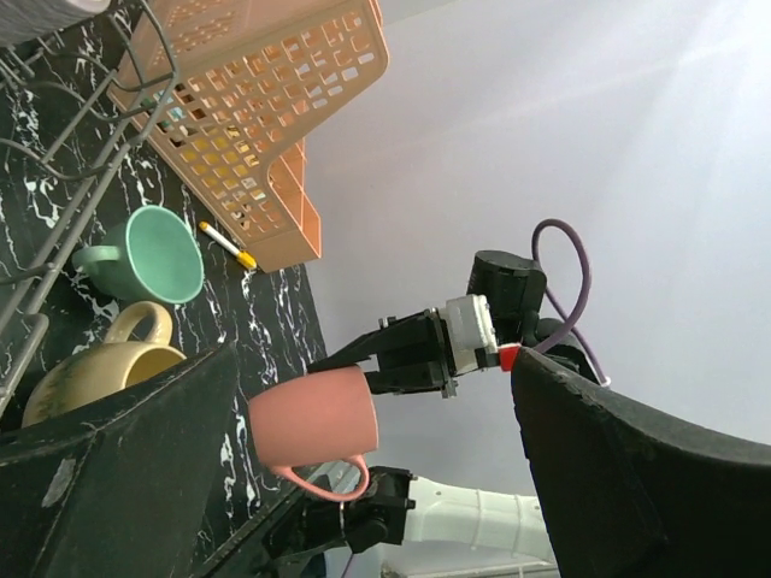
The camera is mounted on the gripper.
If a detector's box for the teal cup landed squarely on the pink mug, is the box displaced to the right or left of where it belongs? Answer: right
Which direction, left or right, do you sweep the pink mug to get it farther from the gripper, as the camera sees it? Answer: left
